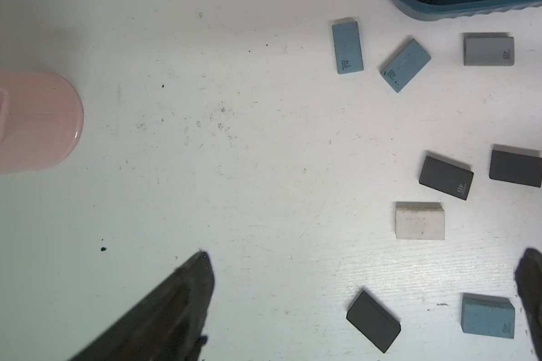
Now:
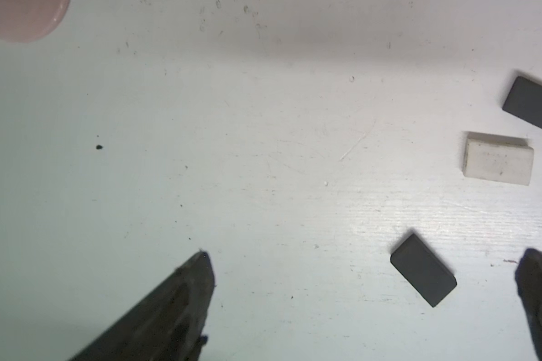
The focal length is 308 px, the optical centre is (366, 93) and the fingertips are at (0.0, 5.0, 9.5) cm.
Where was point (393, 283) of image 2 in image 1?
[351, 336]
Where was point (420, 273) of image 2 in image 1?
[371, 324]
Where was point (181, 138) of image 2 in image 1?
[171, 233]
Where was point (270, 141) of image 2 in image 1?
[243, 227]
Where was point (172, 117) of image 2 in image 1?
[163, 216]
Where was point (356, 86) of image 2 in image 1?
[308, 175]
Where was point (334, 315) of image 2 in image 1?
out of view
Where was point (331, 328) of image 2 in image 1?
out of view
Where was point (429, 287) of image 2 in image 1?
[379, 336]
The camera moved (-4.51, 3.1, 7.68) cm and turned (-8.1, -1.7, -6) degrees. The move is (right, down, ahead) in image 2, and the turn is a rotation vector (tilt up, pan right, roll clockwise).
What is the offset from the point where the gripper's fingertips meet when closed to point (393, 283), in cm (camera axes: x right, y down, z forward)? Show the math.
In image 1: (351, 336)
Lens distortion: small
Corrected for the turn = (351, 336) rotated by (8.1, 1.7, 6) degrees = (340, 270)
Disparity in x = 340 - 393 = -53 px
Pixels from centre = 340 - 366 = -26 px
Depth = (focal length × move right - pixels from centre × move ahead) / disparity = (308 × (-4.51) - (-26) × 7.68) / (-53) = (-1389.08 - (-199.68)) / (-53) = -1189.4 / (-53) = 22.4 cm
Right of the camera ≈ 2.0 cm
Down from the camera ≈ 12.9 cm
From the fingertips = (right, down, depth) - fingertips = (2.0, 12.9, 22.4) - (0.0, 5.0, 9.5) = (2.0, 7.9, 12.9) cm
Would the fingertips close on that exact spot? no
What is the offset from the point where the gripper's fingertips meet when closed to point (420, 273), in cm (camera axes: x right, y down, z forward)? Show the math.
In image 1: (371, 324)
Lens distortion: small
Corrected for the turn = (371, 324) rotated by (8.1, 1.7, 6) degrees = (359, 262)
Disparity in x = 359 - 420 = -61 px
Pixels from centre = 359 - 366 = -7 px
Depth = (focal length × move right - pixels from centre × move ahead) / disparity = (308 × (-4.51) - (-7) × 7.68) / (-61) = (-1389.08 - (-53.76)) / (-61) = -1335.32 / (-61) = 21.9 cm
Right of the camera ≈ 3.8 cm
Down from the camera ≈ 12.0 cm
From the fingertips = (right, down, depth) - fingertips = (3.8, 12.0, 21.9) - (0.0, 5.0, 9.5) = (3.8, 7.0, 12.4) cm
Would the fingertips close on that exact spot? no
